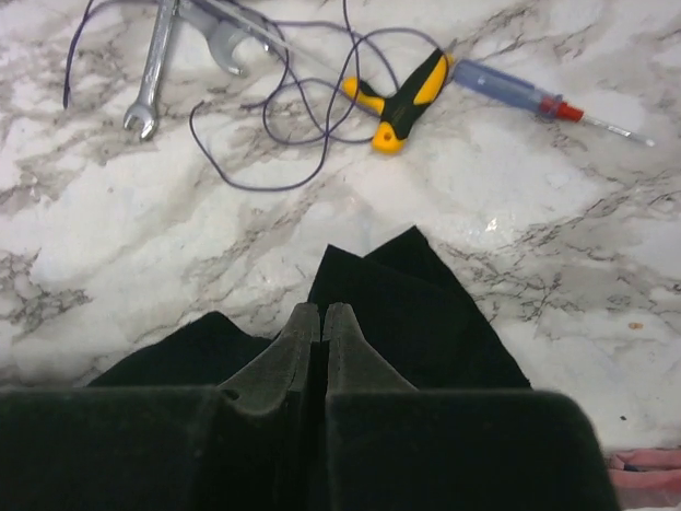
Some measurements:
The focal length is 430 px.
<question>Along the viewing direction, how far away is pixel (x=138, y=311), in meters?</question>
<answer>0.311 m</answer>
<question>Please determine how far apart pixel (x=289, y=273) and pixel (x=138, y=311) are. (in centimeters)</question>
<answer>11.6 cm</answer>
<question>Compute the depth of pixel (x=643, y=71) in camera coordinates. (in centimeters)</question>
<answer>26.9 cm</answer>
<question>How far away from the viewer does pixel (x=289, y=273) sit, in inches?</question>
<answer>11.7 in</answer>
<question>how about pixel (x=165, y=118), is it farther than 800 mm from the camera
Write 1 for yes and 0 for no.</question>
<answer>0</answer>
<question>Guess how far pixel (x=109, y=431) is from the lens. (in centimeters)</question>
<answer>3.2 cm</answer>
